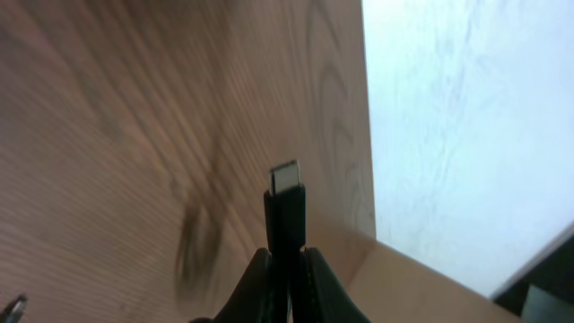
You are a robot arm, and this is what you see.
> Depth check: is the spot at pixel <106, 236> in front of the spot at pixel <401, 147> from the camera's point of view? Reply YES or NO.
YES
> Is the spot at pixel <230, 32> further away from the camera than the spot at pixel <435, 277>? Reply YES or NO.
NO
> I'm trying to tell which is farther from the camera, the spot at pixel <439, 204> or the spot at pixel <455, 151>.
the spot at pixel <439, 204>
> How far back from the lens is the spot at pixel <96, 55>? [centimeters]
18.0 centimetres
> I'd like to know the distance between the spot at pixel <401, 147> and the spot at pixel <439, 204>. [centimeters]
17.7 centimetres
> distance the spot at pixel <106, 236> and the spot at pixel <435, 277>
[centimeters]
95.4 centimetres
